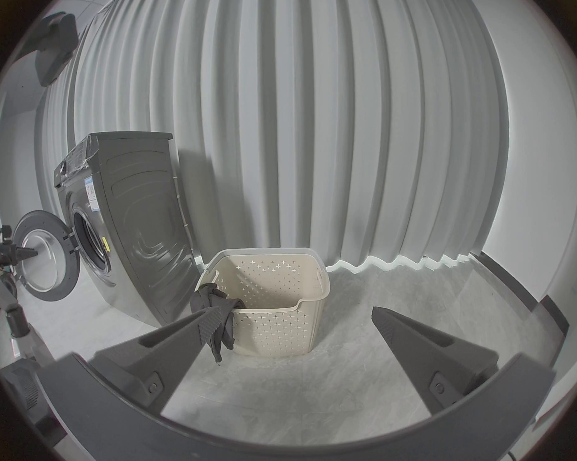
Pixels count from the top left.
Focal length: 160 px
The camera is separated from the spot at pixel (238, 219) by 96.2 cm.
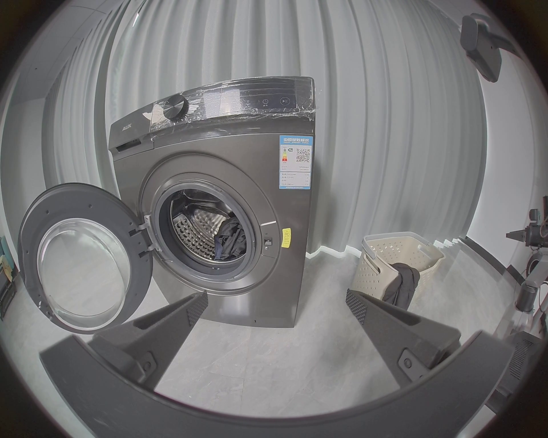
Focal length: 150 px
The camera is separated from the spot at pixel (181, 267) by 44.6 cm.
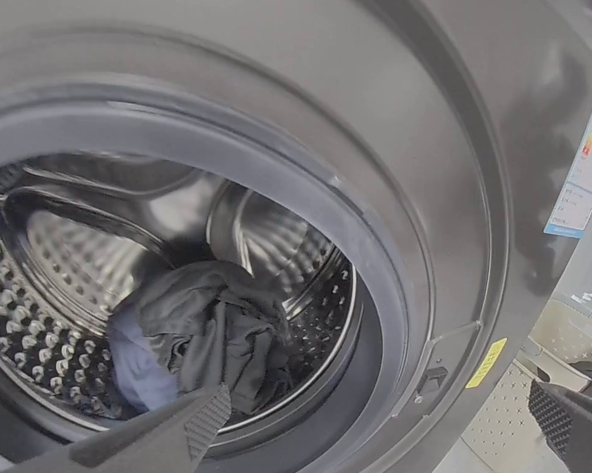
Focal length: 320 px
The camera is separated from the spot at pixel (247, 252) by 46.5 cm.
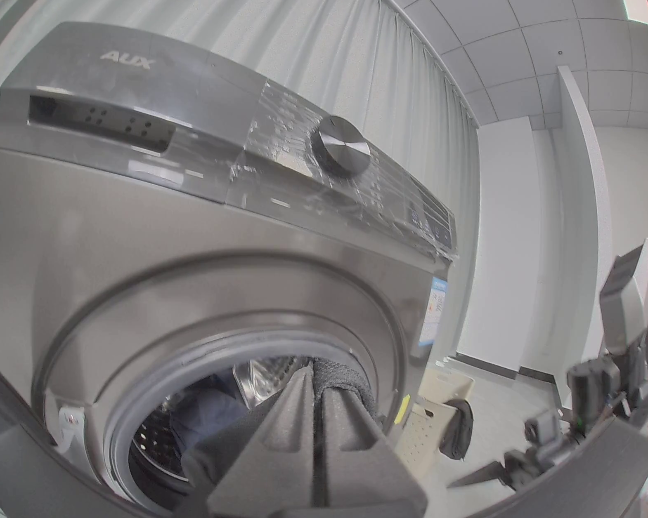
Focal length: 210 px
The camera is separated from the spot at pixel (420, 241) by 27.4 cm.
